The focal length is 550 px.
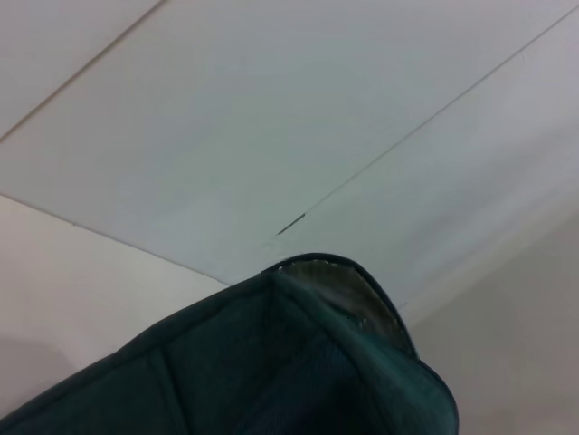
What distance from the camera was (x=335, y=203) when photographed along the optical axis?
27.82 inches

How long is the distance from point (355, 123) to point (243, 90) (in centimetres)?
16.6

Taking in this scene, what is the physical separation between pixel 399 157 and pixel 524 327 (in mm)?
1078

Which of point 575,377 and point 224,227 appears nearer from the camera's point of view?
point 224,227

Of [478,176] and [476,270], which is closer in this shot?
[478,176]

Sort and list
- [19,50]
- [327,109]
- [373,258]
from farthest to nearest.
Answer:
1. [373,258]
2. [327,109]
3. [19,50]

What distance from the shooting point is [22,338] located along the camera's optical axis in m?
0.34

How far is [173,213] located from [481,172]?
0.55 metres

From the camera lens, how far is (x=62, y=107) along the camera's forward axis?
0.38 metres

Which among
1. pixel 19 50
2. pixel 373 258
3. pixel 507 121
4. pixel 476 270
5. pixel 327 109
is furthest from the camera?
pixel 476 270

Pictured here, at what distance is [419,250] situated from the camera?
1.06 metres

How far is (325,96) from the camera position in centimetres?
51.4

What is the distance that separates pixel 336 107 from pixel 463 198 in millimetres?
483

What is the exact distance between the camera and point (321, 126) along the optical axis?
0.55m

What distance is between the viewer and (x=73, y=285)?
0.43 metres

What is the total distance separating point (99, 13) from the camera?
335 millimetres

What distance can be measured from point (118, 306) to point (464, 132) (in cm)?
49.9

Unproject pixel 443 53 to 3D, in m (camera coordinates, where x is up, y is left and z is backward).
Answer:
(0.168, -0.160, -0.557)

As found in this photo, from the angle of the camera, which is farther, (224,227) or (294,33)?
(224,227)

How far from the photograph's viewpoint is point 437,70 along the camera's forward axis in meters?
0.58

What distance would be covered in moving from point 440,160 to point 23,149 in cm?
54.9

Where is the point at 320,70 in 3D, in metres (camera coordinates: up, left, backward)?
(0.130, -0.032, -0.481)

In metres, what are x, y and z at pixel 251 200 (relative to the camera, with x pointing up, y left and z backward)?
(0.021, 0.035, -0.600)
